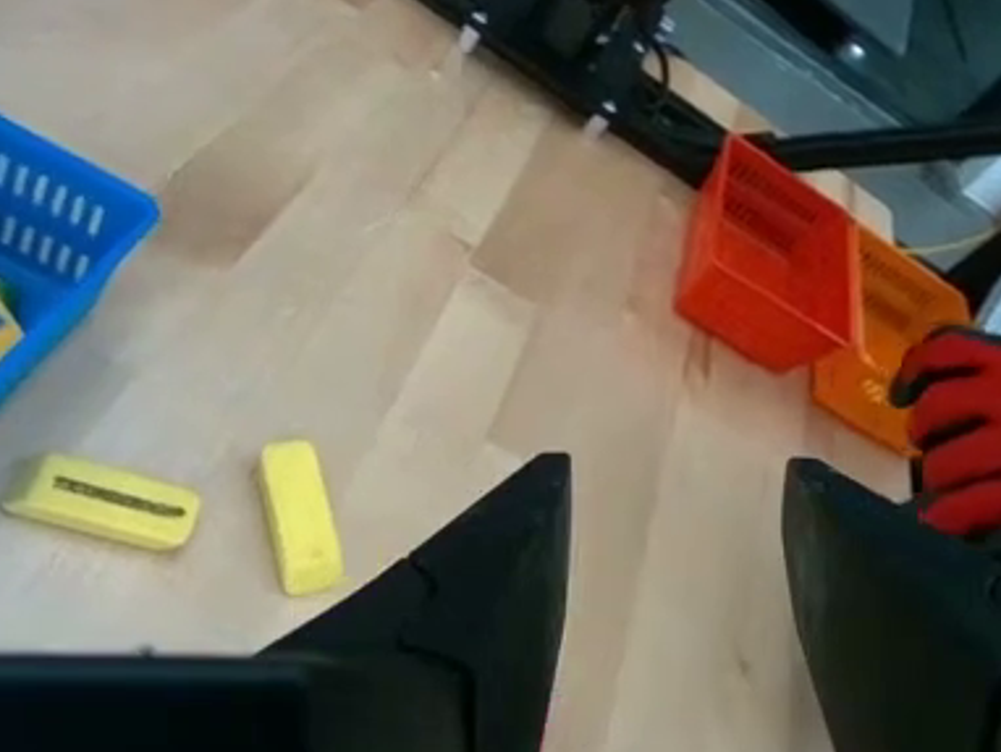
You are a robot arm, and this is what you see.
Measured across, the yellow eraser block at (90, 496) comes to 2.3 centimeters.
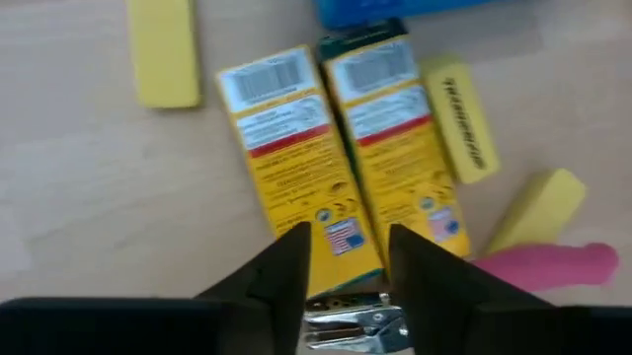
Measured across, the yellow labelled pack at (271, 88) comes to 3.6 centimeters.
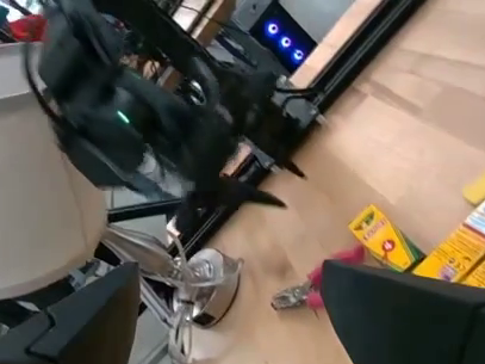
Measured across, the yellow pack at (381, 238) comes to 3.6 centimeters.
